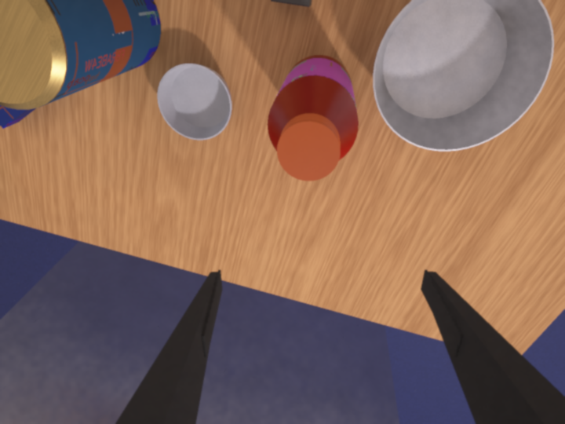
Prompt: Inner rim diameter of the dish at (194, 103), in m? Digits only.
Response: 0.054

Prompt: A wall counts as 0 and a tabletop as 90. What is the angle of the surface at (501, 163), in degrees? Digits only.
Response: 90

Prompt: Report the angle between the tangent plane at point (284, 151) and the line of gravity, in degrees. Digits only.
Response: 90

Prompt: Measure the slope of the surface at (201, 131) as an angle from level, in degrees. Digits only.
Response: 74

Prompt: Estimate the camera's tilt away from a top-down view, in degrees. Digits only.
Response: 31

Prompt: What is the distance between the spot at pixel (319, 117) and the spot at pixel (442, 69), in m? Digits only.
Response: 0.140

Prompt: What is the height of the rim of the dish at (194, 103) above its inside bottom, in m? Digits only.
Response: 0.015

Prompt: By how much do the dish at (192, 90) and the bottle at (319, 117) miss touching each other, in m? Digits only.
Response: 0.037

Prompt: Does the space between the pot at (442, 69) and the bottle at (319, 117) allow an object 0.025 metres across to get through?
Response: No

